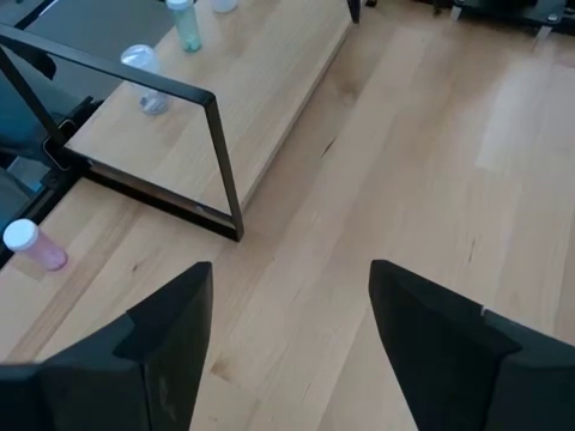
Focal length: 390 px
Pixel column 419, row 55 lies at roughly 49.5 centimeters from the camera.
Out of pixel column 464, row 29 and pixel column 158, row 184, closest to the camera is pixel column 158, row 184.
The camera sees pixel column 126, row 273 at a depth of 35.6 centimeters.
